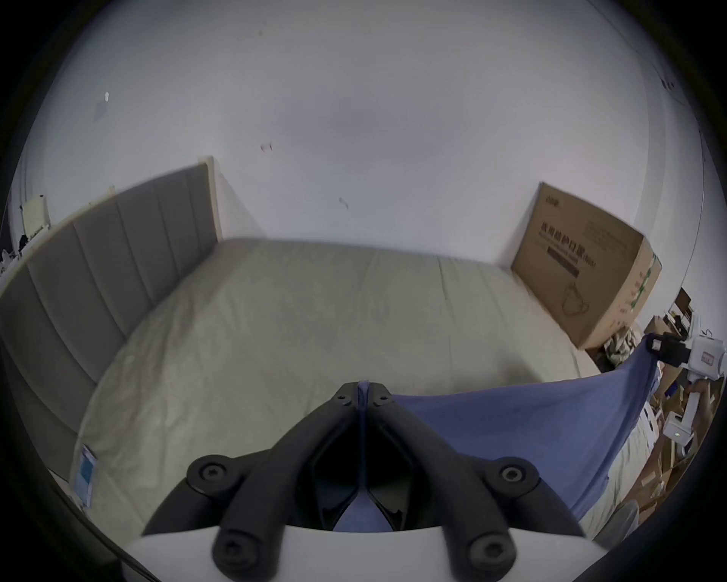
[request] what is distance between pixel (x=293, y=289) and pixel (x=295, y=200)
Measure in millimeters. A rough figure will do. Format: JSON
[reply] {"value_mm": 435}
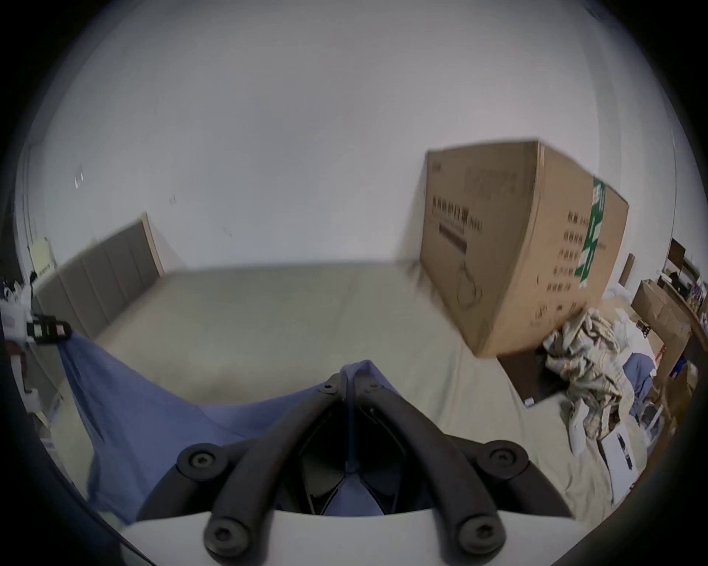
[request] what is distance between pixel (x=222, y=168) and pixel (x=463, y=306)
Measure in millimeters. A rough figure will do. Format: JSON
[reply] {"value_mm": 1105}
